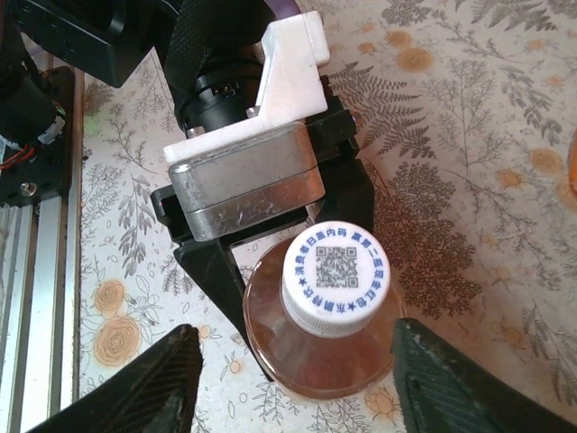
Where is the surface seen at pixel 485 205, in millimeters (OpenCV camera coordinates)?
(169, -13, 301)

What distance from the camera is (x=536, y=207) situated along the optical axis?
0.29 m

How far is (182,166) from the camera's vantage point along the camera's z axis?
0.10 metres

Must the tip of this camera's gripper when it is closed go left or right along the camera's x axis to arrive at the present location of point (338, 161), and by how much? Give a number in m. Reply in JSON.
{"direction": "right", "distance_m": 0.022}

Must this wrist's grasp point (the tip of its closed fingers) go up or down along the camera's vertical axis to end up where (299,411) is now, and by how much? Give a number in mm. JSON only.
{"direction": "down", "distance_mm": 102}

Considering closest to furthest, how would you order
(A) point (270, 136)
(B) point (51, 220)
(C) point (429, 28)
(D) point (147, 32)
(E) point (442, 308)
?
(A) point (270, 136) → (D) point (147, 32) → (E) point (442, 308) → (B) point (51, 220) → (C) point (429, 28)

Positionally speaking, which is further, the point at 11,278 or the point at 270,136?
the point at 11,278

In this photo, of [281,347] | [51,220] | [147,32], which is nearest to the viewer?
[281,347]

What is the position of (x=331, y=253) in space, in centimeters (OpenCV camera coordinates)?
(1.1, 0.9, 9.5)

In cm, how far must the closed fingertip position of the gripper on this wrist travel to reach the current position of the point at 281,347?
2.5

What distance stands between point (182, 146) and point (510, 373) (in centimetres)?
26.3

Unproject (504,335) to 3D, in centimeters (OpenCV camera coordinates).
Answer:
(15.5, 8.3, 25.1)

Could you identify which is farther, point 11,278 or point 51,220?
point 51,220

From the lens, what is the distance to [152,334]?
0.28 metres

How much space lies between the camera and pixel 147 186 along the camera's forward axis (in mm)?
354

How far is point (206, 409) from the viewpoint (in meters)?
0.25

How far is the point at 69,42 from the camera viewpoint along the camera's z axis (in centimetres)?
17.8

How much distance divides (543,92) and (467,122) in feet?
0.28

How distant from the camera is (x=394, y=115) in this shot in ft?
1.18

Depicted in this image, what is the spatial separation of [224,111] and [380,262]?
0.377 feet

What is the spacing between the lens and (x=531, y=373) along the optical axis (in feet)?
0.78

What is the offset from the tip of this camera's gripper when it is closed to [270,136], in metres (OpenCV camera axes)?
(-0.007, -0.055, 0.001)

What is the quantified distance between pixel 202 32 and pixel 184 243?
86mm

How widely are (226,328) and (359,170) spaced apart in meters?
0.18

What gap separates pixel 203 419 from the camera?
24.9 cm

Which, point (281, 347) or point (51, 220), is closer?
point (281, 347)

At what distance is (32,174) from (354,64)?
36.9cm
